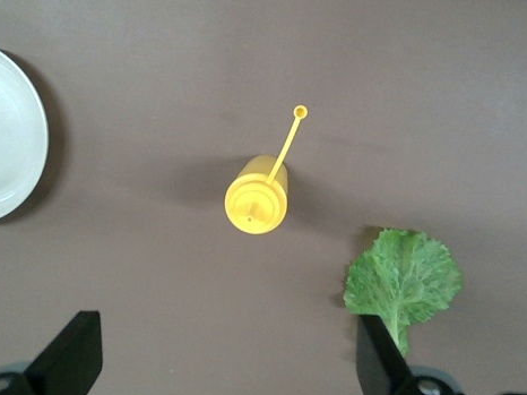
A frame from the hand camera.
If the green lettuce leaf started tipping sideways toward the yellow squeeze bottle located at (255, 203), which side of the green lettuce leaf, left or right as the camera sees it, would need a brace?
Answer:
Left
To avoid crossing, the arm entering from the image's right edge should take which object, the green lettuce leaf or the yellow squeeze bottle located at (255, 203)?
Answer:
The green lettuce leaf
